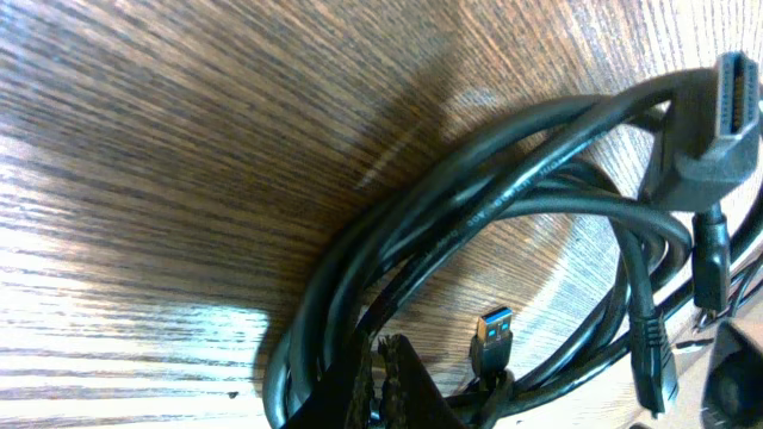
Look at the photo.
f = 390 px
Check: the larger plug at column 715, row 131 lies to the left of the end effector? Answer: No.
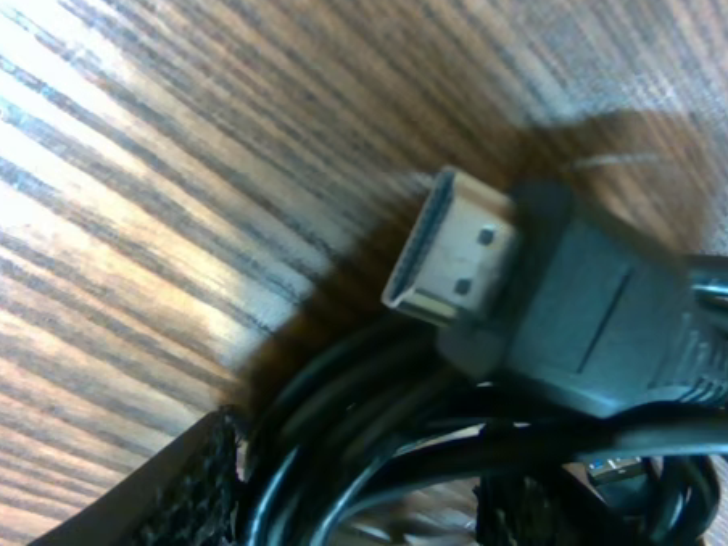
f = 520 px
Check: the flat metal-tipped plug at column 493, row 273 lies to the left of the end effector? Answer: No.
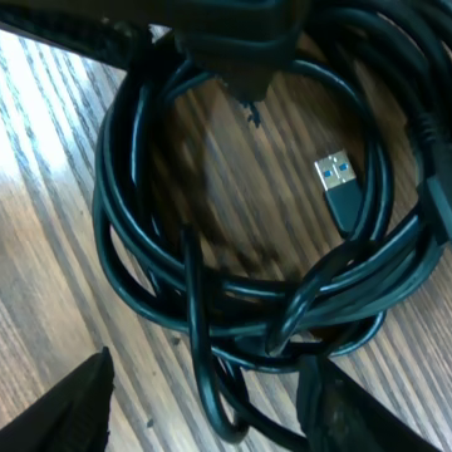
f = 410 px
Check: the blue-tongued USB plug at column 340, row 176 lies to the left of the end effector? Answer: No.
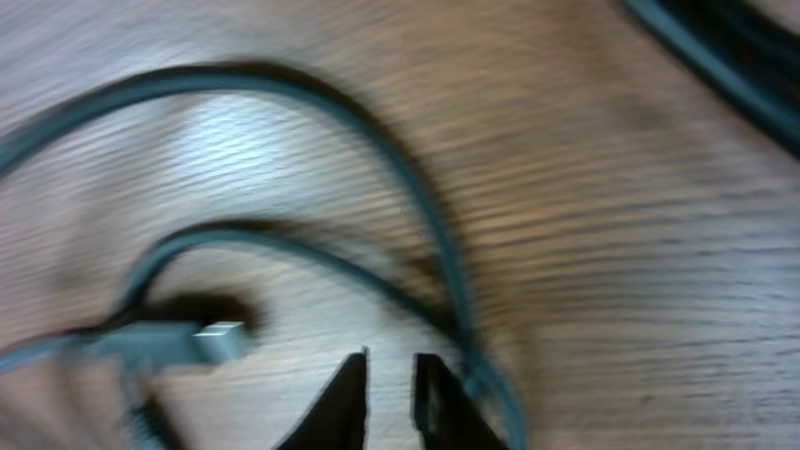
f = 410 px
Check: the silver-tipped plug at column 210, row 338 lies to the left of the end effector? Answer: Yes.
